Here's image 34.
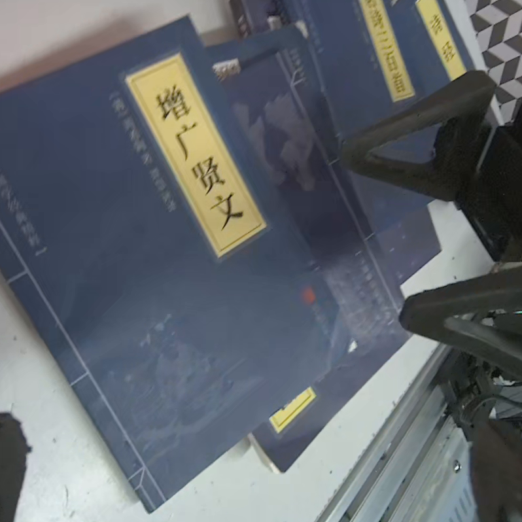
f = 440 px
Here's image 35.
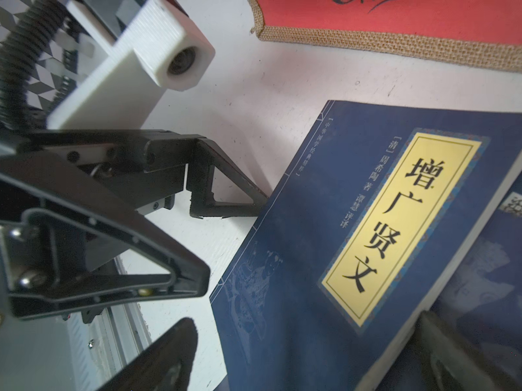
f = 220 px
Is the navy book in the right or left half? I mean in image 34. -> left
